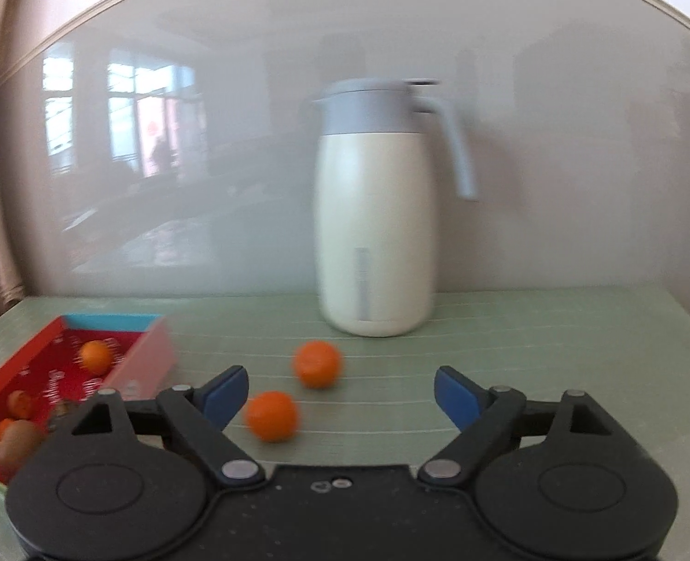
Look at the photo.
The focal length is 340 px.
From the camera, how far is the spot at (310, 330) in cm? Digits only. 38.8
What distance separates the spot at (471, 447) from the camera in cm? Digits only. 6.2
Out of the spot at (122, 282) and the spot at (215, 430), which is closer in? spot at (215, 430)
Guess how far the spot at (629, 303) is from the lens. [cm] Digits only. 38.1
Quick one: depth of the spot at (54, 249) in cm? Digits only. 51.8
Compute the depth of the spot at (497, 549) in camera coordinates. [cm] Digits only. 3.5
